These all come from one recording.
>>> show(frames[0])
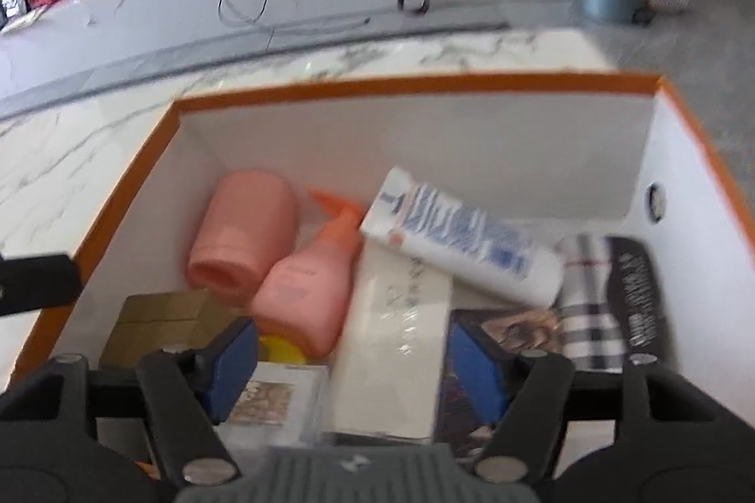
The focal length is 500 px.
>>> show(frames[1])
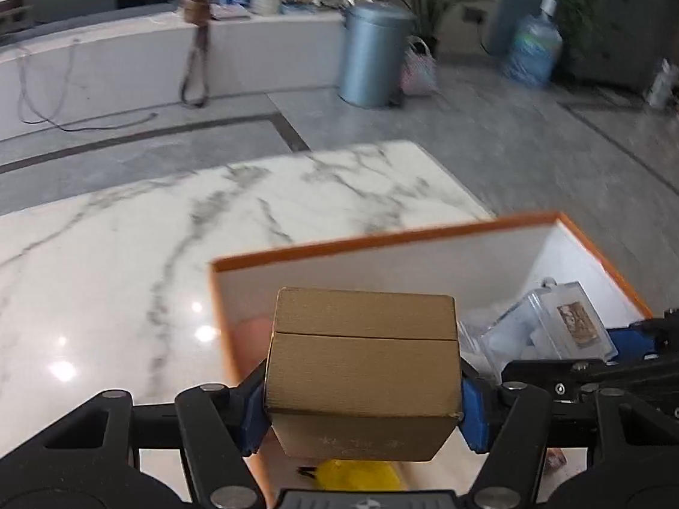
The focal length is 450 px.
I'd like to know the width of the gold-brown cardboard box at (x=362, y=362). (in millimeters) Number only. 56
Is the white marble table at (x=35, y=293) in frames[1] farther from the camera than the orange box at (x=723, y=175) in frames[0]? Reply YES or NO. YES
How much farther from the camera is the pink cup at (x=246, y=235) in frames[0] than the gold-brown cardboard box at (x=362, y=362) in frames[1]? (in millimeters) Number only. 162
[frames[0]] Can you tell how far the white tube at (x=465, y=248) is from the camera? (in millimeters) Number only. 258
